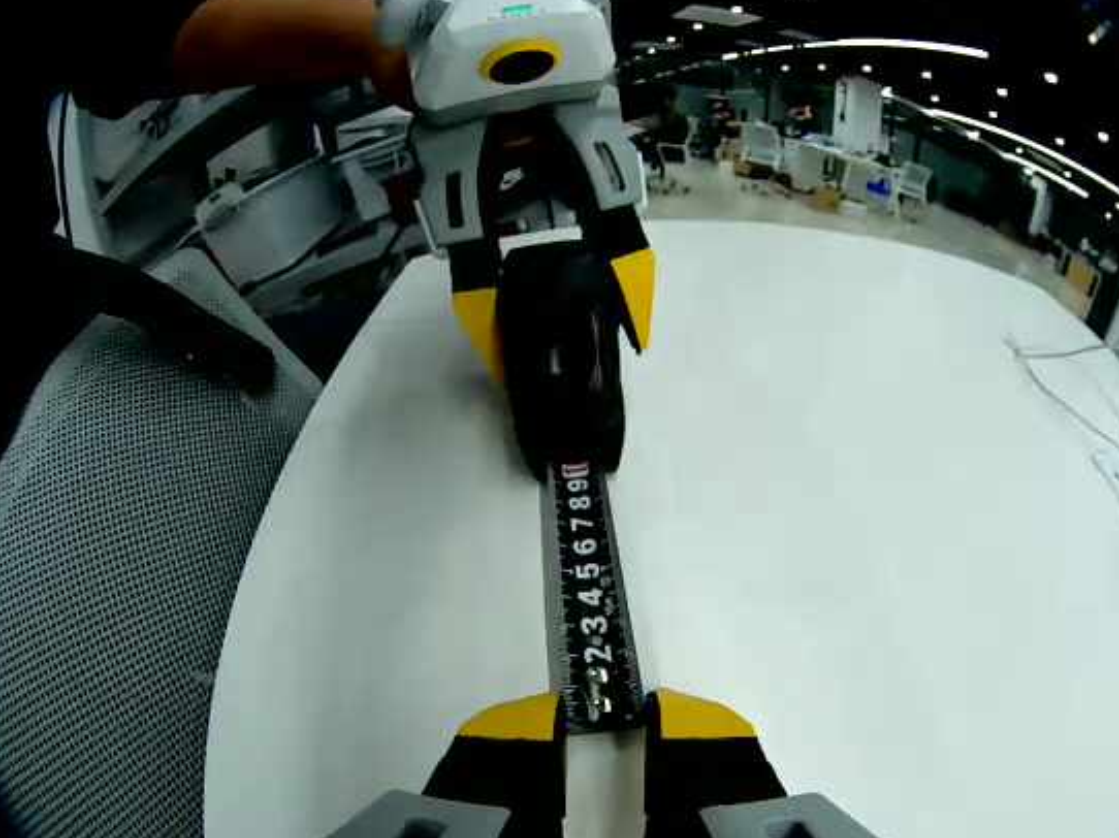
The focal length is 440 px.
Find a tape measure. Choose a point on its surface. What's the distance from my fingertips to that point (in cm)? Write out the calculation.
Where the fingertips would meet: at (620, 678), depth ≈ 12.5 cm
Tape measure: at (599, 684), depth ≈ 11.7 cm
Forward = object depth - fingertip depth = 11.7 - 12.5 = -0.8 cm
Right of the fingertips ≈ -0.6 cm
Down from the fingertips ≈ -0.2 cm
Distance = √(forward² + right² + down²) = √((-0.8)² + (-0.6)² + (-0.2)²) = 1.0 cm
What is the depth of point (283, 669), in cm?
12.7
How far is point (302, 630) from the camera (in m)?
0.139
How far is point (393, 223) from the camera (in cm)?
84.3
